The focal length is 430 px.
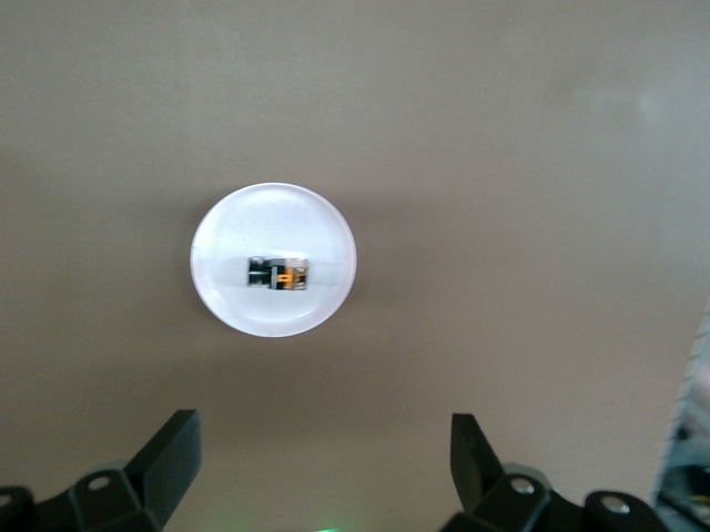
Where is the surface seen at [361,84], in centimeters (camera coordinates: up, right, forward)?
(20.3, 0.4, 47.4)

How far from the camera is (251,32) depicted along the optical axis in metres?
0.44

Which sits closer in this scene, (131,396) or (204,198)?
(204,198)

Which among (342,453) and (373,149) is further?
(342,453)

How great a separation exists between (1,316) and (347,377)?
0.41m

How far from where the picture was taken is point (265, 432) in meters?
0.58

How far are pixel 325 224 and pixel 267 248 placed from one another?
74mm

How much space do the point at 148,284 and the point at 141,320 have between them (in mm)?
47

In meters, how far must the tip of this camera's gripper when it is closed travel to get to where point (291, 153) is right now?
0.37

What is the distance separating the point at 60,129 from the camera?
0.43 metres

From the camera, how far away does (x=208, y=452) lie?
568 mm

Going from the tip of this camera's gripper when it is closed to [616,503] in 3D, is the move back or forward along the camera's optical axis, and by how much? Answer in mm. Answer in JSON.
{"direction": "back", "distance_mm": 68}

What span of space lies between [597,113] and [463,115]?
0.18 meters

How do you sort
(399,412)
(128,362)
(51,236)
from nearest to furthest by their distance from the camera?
(51,236) < (128,362) < (399,412)

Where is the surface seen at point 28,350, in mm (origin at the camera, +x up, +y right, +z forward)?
(-95, -378, 488)

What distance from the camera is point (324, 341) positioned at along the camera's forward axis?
555mm

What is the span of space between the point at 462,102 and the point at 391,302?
0.842ft

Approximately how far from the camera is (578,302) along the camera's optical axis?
612mm

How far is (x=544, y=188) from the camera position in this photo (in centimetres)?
55.2

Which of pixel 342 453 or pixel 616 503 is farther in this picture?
pixel 342 453

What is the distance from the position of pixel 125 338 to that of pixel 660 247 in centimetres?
72.8

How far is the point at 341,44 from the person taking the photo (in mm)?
458

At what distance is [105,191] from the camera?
45.6 cm

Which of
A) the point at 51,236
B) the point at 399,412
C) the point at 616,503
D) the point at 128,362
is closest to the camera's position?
the point at 616,503

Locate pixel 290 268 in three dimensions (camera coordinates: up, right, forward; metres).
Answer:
(-0.001, -0.076, 0.486)

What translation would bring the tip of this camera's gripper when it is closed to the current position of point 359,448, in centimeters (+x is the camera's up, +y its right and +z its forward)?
(-19.8, 1.4, 44.8)

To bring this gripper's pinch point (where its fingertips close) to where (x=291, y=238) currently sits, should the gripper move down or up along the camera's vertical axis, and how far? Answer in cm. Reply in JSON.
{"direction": "up", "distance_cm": 9.4}
